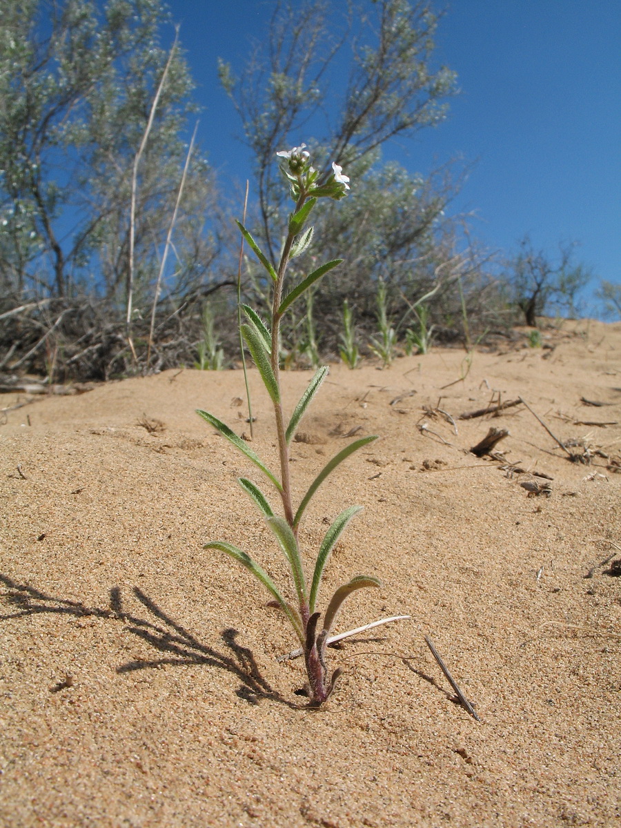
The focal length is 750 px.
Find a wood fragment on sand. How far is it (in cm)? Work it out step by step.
Position in the image: (347, 635)
Edge pixels: (276, 658), (410, 615)
Span in the image = √((410 − 276)² + (658 − 615)²) = 141 px
Physical span ≈ 3.8 cm
Distance = focal length × physical span / span in the image = 750 × 3.8 / 141 = 20.2 cm
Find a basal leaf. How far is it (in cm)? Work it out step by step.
Position in the image: (328, 548)
Edge pixels: (310, 611), (350, 506)
Span in the image = √((350 − 310)² + (611 − 506)²) = 112 px
Physical span ≈ 2.9 cm
Distance = focal length × physical span / span in the image = 750 × 2.9 / 112 = 19.4 cm
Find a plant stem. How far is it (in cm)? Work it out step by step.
Position in the image: (277, 381)
Edge pixels: (301, 192), (303, 622)
Span in the image = √((303 − 301)² + (622 − 192)²) = 430 px
Physical span ≈ 10.8 cm
Distance = focal length × physical span / span in the image = 750 × 10.8 / 430 = 18.8 cm
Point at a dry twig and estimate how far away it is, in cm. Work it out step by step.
Position in the image: (451, 679)
Edge pixels: (425, 636), (477, 721)
Span in the image = √((477 − 425)² + (721 − 636)²) = 100 px
Physical span ≈ 2.5 cm
Distance = focal length × physical span / span in the image = 750 × 2.5 / 100 = 18.8 cm
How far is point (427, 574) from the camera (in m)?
0.238
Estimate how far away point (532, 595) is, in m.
0.230
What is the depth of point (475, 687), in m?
0.195
